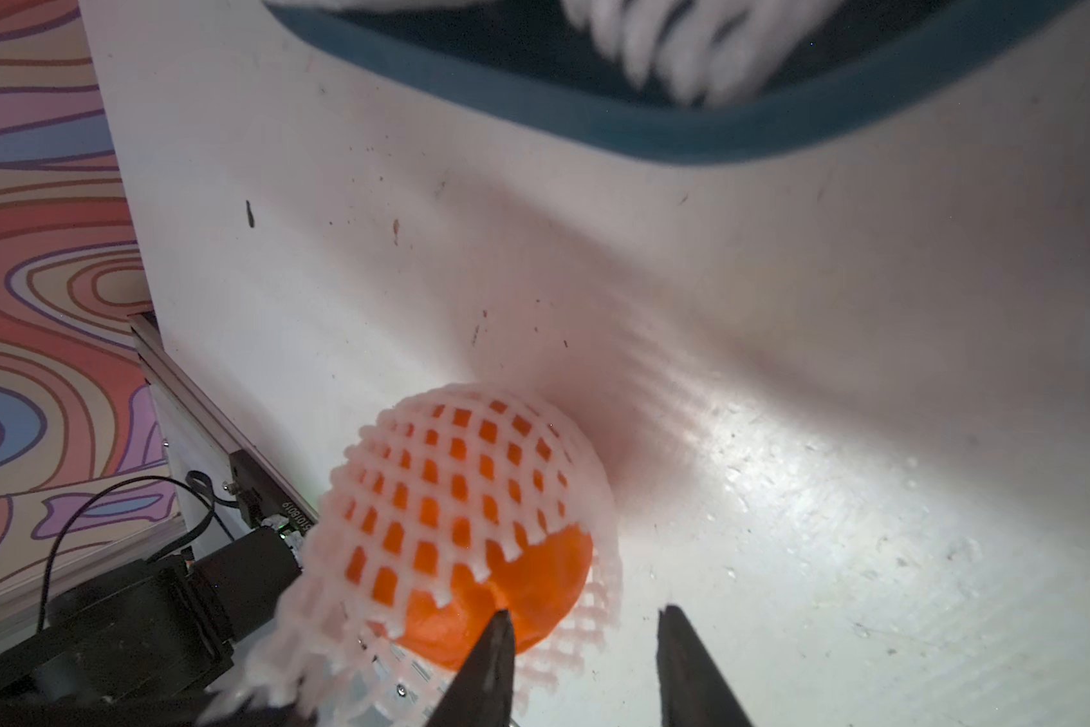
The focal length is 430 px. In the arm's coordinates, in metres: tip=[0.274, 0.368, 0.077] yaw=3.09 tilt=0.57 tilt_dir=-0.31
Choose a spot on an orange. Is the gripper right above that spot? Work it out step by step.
Orange: at (529, 587)
Spot straight below the gripper: (694, 490)
Error right in the image: about -0.027 m
Error up in the image: about -0.010 m
Image right, in the arm's axes = (cos(yaw), sin(yaw)) = (cos(3.09), sin(3.09)) = (-0.999, 0.052)
Image up, in the arm's axes = (-sin(yaw), cos(yaw)) = (-0.052, -0.999)
Move = error right * image right + error up * image up = -0.027 * (-0.999, 0.052) + (-0.010) * (-0.052, -0.999) = (0.027, 0.009) m
Goal = tip + move = (0.274, 0.368) + (0.027, 0.009) = (0.301, 0.377) m
Length of the move = sqrt(0.027^2 + 0.009^2) = 0.028 m
Lined up (within 0.02 m)? 0.028 >= 0.02, so no
